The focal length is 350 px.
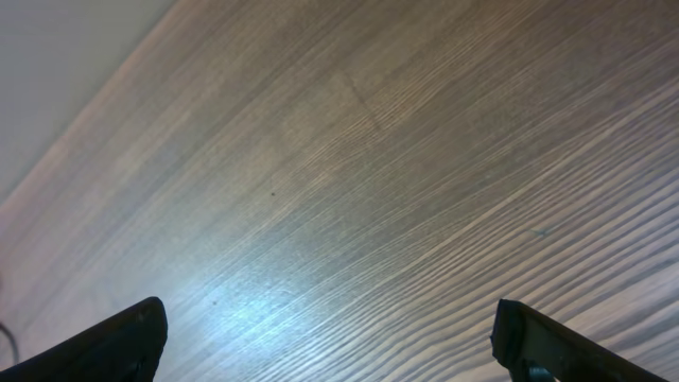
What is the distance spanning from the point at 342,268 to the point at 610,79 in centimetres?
29.4

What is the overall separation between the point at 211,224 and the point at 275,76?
20.1 cm

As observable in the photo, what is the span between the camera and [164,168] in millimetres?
478

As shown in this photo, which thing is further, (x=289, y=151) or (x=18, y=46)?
(x=18, y=46)

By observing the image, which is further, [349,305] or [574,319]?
[349,305]

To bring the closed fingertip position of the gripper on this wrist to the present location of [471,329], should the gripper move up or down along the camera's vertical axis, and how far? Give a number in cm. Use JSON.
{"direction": "down", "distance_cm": 8.9}

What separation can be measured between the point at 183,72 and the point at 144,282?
29.8cm

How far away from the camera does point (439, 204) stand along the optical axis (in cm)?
32.8

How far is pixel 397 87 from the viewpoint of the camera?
14.19 inches

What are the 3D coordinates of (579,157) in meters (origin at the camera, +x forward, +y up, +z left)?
(0.289, 0.028, -0.206)

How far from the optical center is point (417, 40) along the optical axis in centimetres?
35.8

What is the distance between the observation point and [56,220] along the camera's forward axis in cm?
56.1

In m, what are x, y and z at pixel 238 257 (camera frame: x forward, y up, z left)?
(0.411, -0.080, 0.117)

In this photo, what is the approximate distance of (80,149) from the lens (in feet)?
1.836

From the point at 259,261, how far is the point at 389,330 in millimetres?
165

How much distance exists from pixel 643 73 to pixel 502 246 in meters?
0.180

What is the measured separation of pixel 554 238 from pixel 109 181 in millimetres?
581

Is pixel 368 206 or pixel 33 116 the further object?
pixel 33 116

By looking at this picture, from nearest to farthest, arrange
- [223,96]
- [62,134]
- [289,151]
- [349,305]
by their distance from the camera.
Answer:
[349,305], [289,151], [223,96], [62,134]

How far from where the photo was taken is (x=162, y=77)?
1.652 ft

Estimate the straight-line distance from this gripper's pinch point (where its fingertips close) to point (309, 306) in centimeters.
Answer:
28.8

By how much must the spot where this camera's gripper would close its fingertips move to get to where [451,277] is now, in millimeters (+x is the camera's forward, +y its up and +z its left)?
(221, -45, -106)

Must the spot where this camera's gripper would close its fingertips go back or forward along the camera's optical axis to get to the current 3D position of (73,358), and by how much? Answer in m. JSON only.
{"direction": "back", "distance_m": 0.034}

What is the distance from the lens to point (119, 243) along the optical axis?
49.5 centimetres

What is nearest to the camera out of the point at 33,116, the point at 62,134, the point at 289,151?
the point at 289,151

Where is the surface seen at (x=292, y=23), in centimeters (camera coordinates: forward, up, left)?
(42.4, 20.6, 5.4)

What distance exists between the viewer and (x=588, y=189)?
28.3 centimetres
